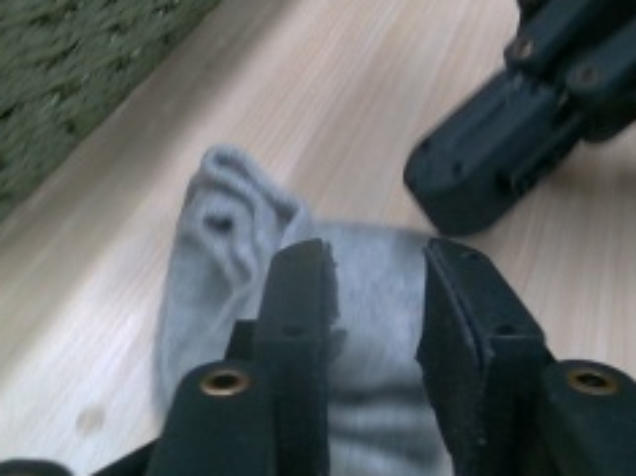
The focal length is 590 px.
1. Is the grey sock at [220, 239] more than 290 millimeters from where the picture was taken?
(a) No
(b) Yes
(a) No
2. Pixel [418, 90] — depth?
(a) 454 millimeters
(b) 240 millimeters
(b) 240 millimeters
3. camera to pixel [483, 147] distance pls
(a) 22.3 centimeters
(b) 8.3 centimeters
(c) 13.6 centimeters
(c) 13.6 centimeters
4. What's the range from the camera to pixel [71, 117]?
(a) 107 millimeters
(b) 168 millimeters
(b) 168 millimeters
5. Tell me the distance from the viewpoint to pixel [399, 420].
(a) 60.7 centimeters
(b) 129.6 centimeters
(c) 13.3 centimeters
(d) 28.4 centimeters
(c) 13.3 centimeters
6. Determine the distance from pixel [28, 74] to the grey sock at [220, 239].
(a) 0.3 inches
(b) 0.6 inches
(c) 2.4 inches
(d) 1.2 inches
(c) 2.4 inches
